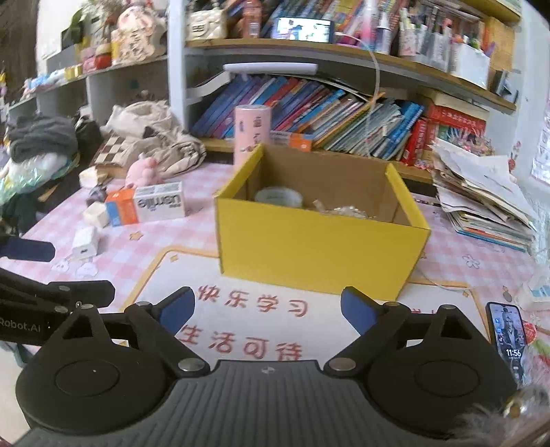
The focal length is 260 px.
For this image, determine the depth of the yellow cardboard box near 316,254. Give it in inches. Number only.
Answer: 11.2
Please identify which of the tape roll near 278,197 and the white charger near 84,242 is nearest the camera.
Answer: white charger
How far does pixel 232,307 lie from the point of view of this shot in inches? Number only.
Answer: 11.7
